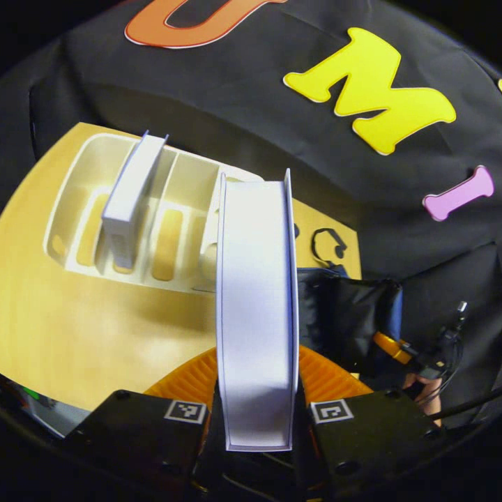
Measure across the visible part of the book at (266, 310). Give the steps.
Physical size ≈ 3.9 cm
Opposite edges: (216, 312), (298, 310)
Size in pixels = √((298 - 216)² + (312 - 310)²) = 82 px
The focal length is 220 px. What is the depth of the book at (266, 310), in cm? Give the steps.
Depth = focal length · physical size / size in pixels = 220 · 3.9 / 82 = 10.5 cm
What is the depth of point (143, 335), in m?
0.341
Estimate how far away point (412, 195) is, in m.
0.562
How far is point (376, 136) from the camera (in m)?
0.399
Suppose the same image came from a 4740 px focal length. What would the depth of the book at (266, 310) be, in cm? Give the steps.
Depth = focal length · physical size / size in pixels = 4740 · 3.9 / 82 = 225.4 cm
